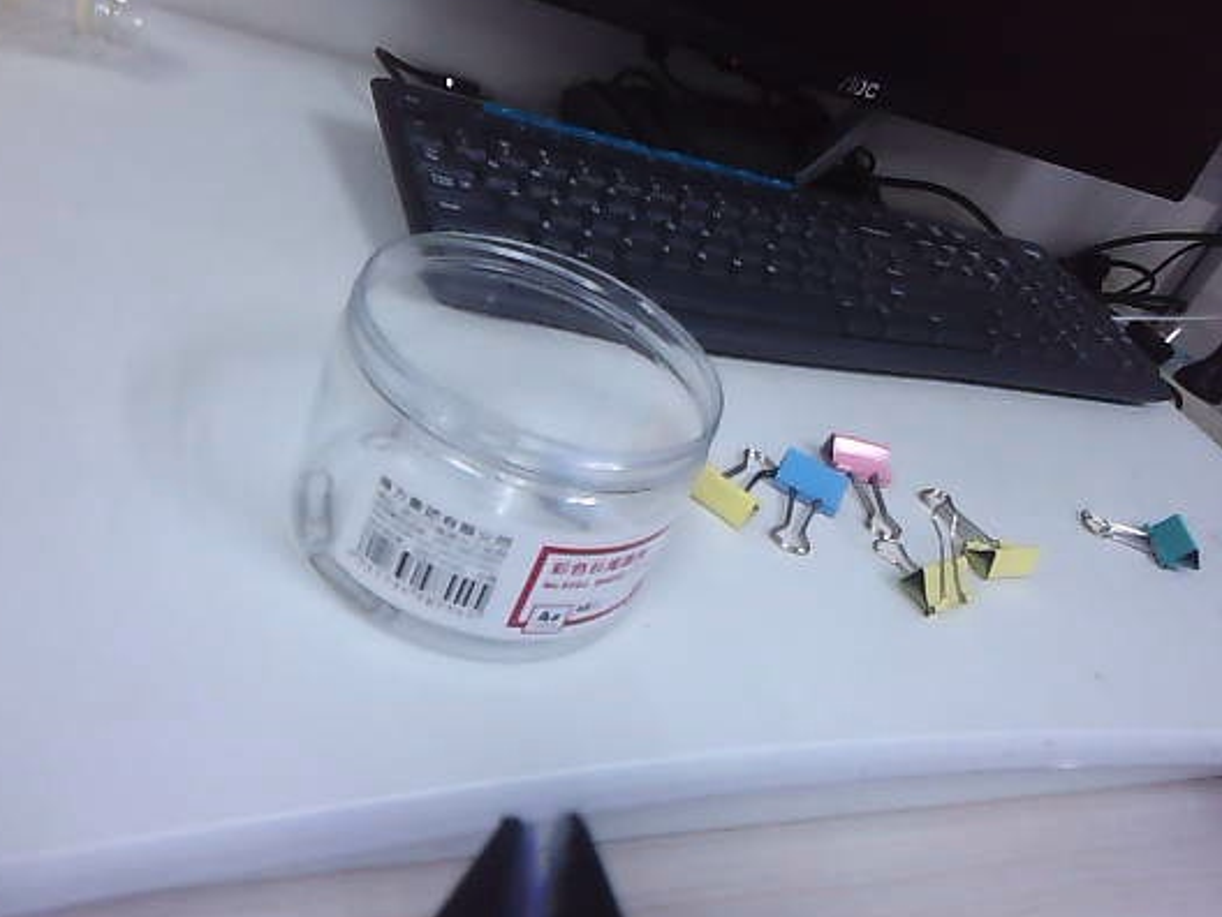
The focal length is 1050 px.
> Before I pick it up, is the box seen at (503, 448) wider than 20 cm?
no
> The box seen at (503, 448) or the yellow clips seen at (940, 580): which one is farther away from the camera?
The yellow clips is further away.
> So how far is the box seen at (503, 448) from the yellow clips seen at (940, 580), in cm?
Straight line: 19.6 cm.
